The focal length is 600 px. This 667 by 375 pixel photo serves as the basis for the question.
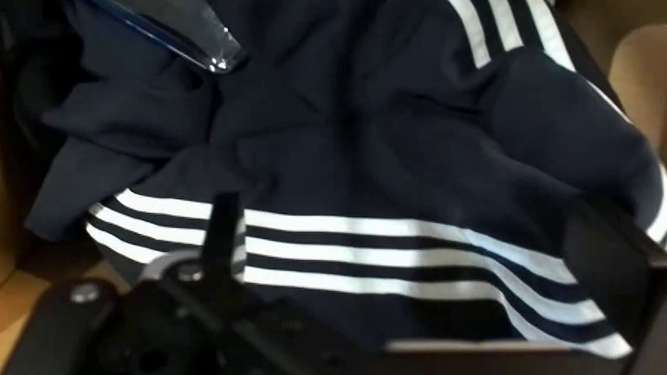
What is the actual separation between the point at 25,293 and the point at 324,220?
0.210 metres

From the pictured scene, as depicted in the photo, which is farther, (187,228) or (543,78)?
(187,228)

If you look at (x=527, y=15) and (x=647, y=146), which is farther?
(x=527, y=15)

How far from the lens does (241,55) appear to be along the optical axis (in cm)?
40.7

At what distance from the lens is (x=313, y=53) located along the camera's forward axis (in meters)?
0.394

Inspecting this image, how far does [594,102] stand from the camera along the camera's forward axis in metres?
0.260

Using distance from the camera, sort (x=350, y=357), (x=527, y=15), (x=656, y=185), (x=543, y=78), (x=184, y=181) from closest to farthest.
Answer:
1. (x=350, y=357)
2. (x=656, y=185)
3. (x=543, y=78)
4. (x=527, y=15)
5. (x=184, y=181)

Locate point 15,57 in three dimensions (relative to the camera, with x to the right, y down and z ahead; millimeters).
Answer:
(-201, -82, 362)

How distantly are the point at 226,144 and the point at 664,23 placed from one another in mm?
261

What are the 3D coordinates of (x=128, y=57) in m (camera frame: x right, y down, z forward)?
(-0.131, -0.083, 0.369)

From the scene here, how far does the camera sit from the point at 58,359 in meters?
0.090

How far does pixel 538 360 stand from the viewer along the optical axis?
0.322 feet

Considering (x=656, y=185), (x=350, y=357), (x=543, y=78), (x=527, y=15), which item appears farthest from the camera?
(x=527, y=15)

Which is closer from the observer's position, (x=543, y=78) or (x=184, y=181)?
(x=543, y=78)

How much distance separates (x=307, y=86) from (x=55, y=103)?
16.1cm

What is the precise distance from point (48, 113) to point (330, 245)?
193 mm

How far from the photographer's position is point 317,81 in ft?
1.306

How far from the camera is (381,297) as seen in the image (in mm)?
369

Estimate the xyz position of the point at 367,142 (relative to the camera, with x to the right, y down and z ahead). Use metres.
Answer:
(0.021, -0.029, 0.381)

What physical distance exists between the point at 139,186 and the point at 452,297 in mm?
195

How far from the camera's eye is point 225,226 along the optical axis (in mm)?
136

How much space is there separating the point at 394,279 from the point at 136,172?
17.0 centimetres

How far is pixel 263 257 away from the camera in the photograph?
1.283 feet
